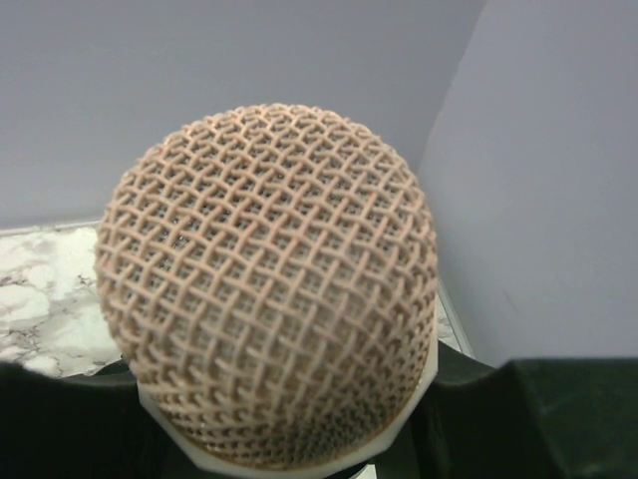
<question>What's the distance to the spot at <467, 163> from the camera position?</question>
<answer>49.2 cm</answer>
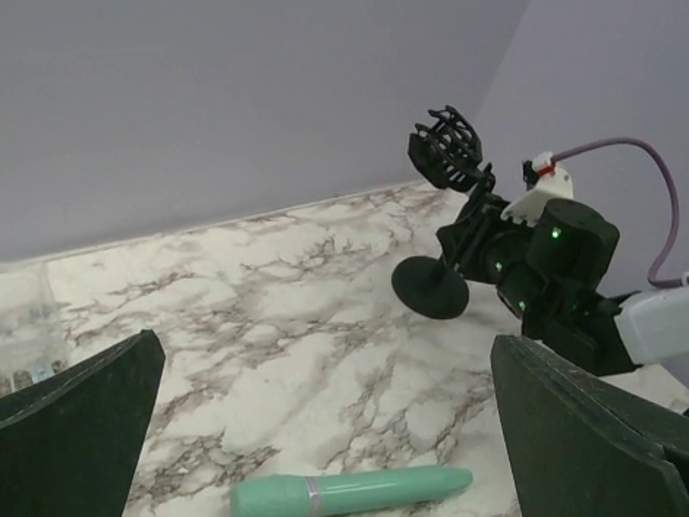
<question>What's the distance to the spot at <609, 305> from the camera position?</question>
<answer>50.9 cm</answer>
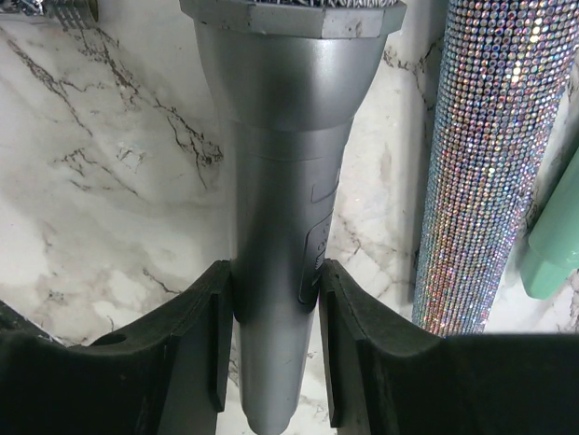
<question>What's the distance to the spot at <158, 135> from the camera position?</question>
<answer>13.6 cm</answer>
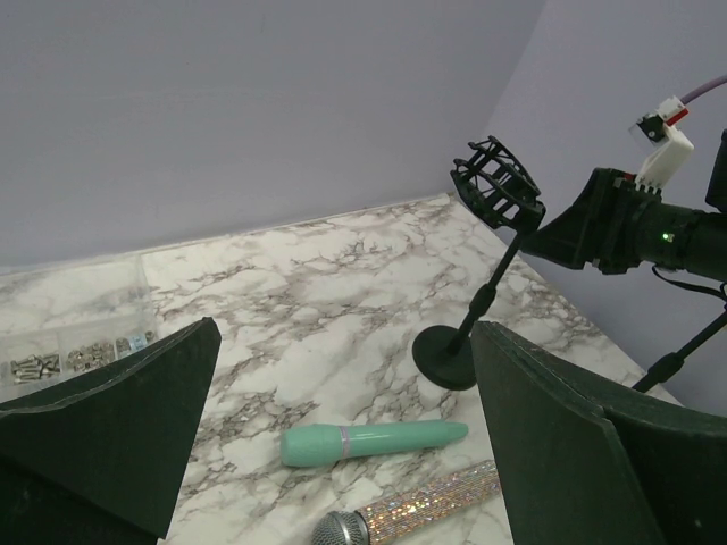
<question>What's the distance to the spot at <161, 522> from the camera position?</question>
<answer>10.7 cm</answer>
